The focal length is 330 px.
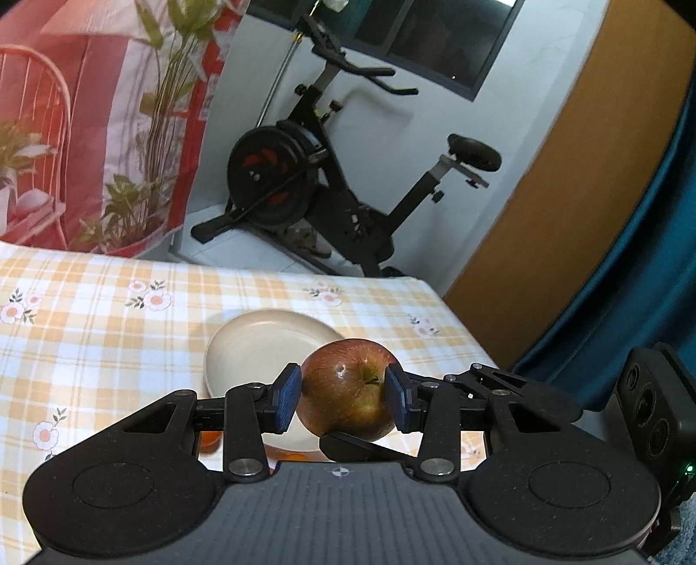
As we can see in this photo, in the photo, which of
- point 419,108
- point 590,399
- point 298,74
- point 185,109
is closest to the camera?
point 590,399

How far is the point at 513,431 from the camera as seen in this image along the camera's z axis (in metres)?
0.068

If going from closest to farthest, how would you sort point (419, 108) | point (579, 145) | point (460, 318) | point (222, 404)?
point (222, 404) < point (579, 145) < point (460, 318) < point (419, 108)

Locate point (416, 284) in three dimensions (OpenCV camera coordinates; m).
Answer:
(0.161, -0.022, 0.689)

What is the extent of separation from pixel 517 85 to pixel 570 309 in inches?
38.00

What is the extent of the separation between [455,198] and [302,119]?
2.416ft

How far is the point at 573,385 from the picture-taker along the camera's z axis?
1.927 ft

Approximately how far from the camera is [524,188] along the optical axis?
2.360ft

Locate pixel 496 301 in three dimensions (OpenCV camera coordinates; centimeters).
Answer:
(45.0, 2.0, 87.0)

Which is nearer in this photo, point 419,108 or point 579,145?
point 579,145

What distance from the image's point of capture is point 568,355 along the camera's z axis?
0.766 meters

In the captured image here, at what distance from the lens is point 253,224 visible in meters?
1.478

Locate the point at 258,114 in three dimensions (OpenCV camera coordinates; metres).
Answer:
(-0.415, -0.901, 1.409)

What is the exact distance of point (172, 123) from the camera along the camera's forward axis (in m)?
0.690

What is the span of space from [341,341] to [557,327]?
88.8 centimetres

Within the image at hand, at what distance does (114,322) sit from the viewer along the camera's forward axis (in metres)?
0.320

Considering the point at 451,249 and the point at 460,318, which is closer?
the point at 460,318

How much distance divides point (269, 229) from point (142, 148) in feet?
2.737

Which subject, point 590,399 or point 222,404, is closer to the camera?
point 222,404

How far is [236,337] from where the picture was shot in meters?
0.372

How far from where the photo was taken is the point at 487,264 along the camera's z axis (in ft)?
2.771

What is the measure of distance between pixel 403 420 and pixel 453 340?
0.504m

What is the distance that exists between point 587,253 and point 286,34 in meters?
1.549
